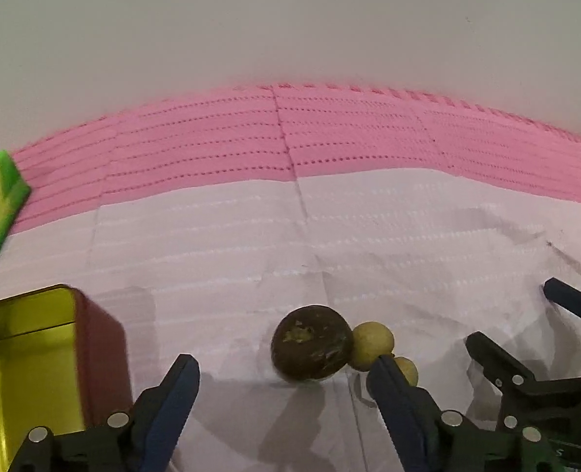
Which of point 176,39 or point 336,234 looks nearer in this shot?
point 336,234

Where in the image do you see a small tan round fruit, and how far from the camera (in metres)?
[373, 345], 0.137 metres

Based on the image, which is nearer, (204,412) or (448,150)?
(204,412)

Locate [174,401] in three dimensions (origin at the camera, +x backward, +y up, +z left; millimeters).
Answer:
(-81, -52, 38)

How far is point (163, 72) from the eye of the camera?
262mm

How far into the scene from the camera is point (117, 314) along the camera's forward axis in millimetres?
158

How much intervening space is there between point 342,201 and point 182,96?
21.0 centimetres

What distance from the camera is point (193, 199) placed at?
0.208 m

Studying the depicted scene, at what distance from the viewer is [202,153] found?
0.237 metres

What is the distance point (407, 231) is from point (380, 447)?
14.2 cm

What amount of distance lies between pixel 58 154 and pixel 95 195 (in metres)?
0.109

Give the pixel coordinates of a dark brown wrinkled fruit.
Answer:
(310, 348)

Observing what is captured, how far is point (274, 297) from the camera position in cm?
17.0

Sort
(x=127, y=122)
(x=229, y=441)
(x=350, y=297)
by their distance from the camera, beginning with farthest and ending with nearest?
1. (x=127, y=122)
2. (x=350, y=297)
3. (x=229, y=441)

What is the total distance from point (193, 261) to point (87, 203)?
0.119 m

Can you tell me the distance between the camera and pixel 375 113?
0.935 ft

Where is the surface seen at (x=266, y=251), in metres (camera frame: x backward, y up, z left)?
(-0.187, -0.010, 0.015)

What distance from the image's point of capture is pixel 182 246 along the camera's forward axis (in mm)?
186

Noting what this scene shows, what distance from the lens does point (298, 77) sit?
0.298 meters
